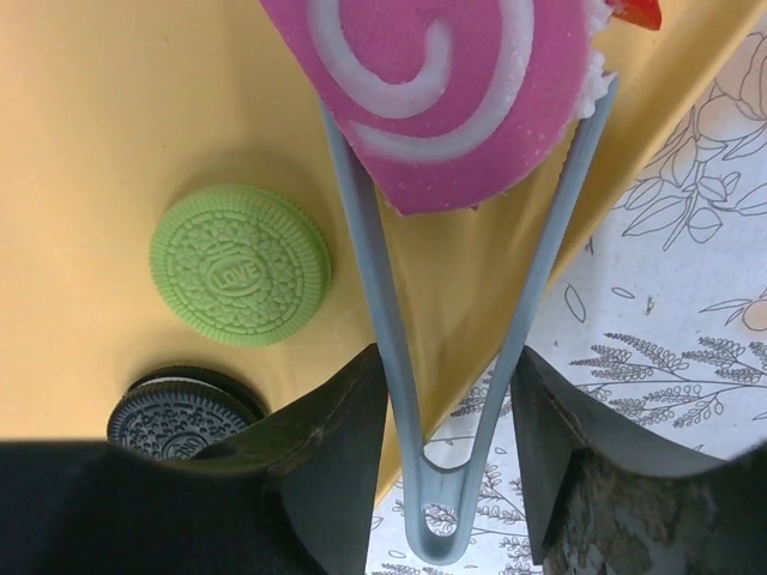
The yellow tray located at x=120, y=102 lies ahead of the gripper tips, along the gripper axis, by three centimetres.
The straight-line distance between the gripper tips and the pink pastry is eight centimetres.
The off-center distance of the yellow tray from the gripper centerline is eight centimetres left.
